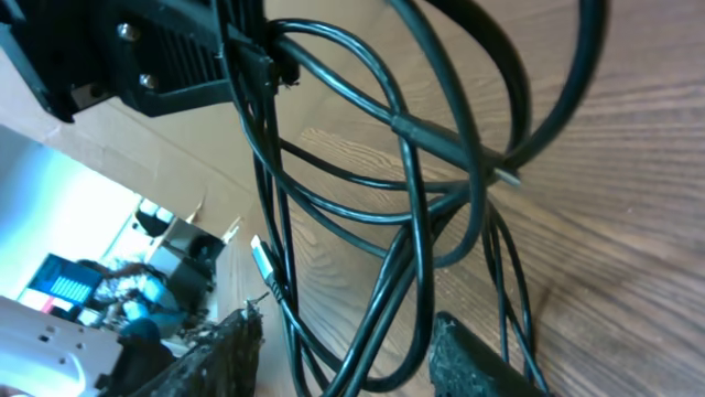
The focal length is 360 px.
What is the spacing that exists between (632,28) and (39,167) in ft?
12.840

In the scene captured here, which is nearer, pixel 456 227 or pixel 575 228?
pixel 575 228

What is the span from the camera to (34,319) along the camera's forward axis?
0.331m

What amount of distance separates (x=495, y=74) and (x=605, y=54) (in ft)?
0.394

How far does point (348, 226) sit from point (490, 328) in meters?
0.261

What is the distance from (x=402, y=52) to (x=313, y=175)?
0.286 metres

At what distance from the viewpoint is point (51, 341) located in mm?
329

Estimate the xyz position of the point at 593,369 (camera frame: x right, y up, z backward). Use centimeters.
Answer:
(13.1, -9.3, -19.1)

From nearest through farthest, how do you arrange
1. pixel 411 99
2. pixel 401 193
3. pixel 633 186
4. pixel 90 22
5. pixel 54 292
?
pixel 90 22 → pixel 633 186 → pixel 401 193 → pixel 411 99 → pixel 54 292

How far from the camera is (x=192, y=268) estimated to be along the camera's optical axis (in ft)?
11.169

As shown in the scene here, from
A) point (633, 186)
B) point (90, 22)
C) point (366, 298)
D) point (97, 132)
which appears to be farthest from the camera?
point (97, 132)

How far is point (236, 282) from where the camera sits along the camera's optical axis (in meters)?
0.714

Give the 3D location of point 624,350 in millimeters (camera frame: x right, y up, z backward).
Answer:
(143, -80, -185)

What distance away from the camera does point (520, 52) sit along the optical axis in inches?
15.33

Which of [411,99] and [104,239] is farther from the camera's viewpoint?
[104,239]

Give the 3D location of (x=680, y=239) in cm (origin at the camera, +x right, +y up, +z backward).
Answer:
(17.8, -2.3, -19.1)

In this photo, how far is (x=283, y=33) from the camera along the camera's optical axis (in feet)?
0.408

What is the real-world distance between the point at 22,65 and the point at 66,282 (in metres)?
2.716

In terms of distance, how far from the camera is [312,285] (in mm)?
475

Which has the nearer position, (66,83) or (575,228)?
(66,83)

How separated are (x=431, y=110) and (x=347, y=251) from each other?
214mm

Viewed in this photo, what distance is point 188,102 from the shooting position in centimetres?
15.4

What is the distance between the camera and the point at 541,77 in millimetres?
341
